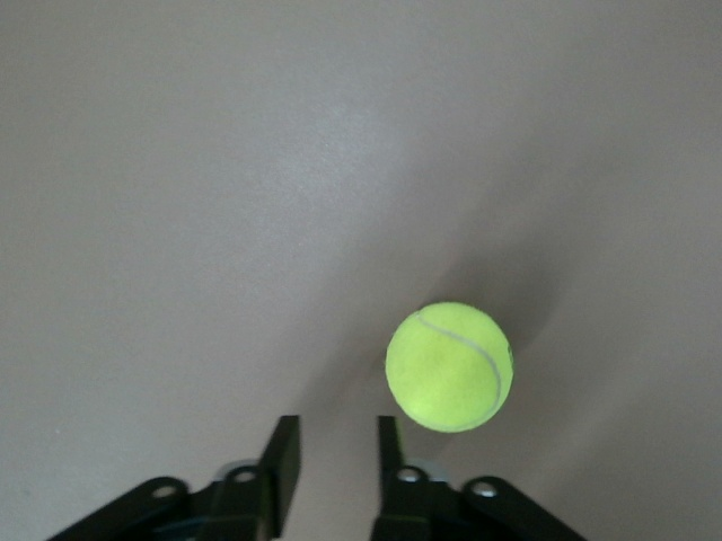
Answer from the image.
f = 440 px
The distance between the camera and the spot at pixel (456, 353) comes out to 16 cm.
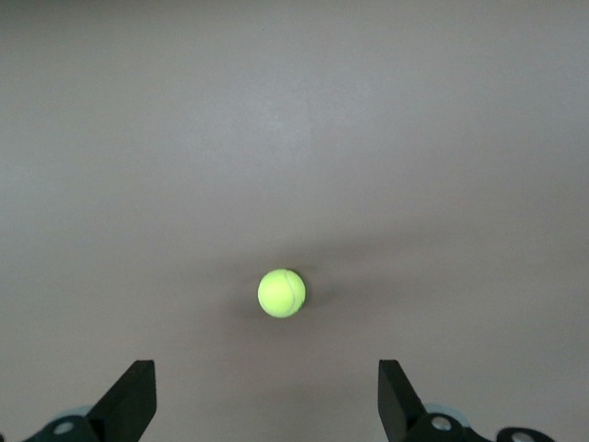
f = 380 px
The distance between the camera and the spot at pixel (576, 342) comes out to 54 cm.
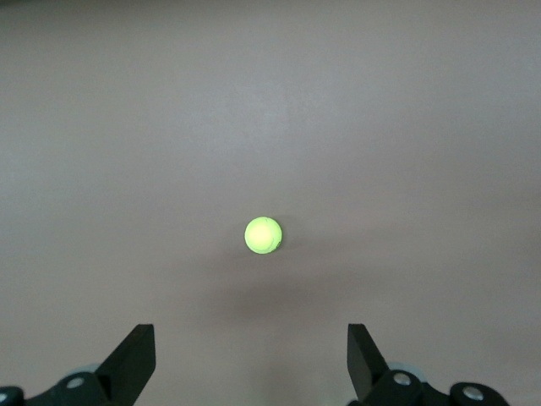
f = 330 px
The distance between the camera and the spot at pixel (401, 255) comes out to 58 cm.
